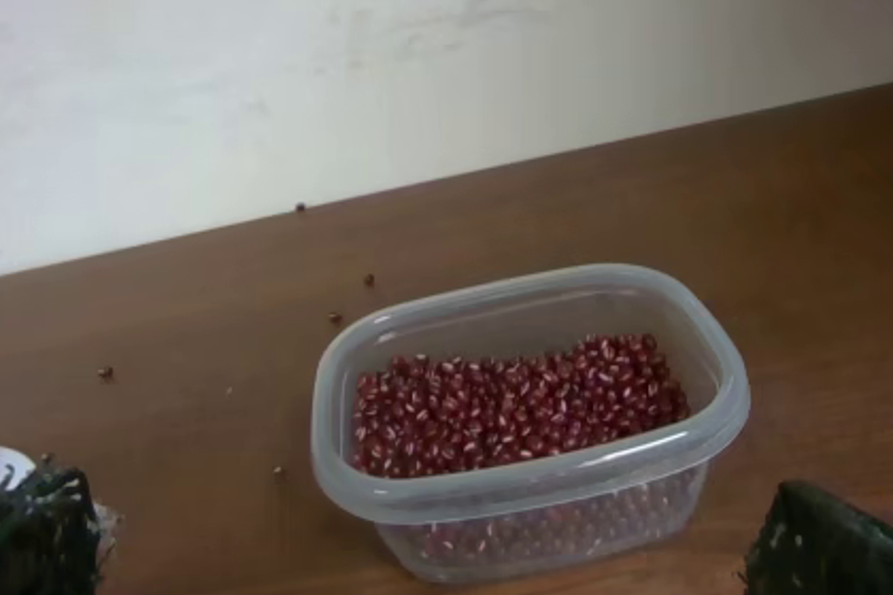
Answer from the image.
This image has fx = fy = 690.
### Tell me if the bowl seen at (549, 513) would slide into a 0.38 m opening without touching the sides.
Yes

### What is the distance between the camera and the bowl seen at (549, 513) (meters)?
0.240 m

